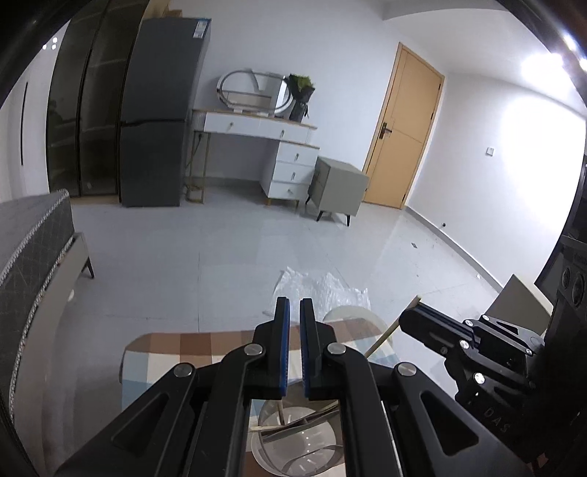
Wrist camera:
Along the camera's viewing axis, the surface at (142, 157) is 119.2 centimeters out.
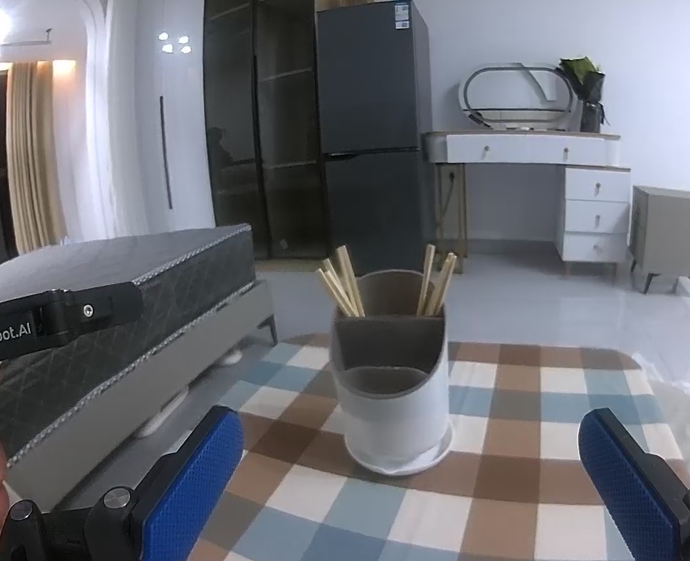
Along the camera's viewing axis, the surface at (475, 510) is 30.7 centimeters out.
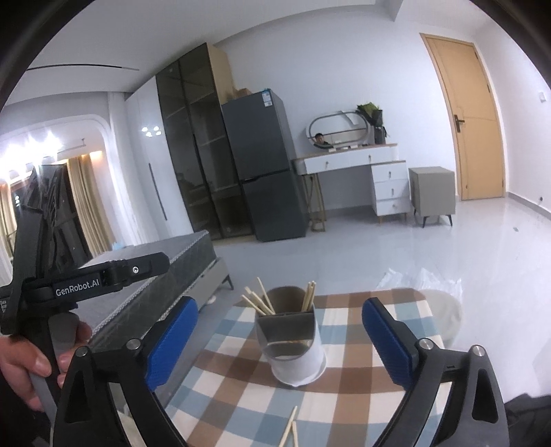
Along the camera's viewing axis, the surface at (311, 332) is 35.1 centimeters out.
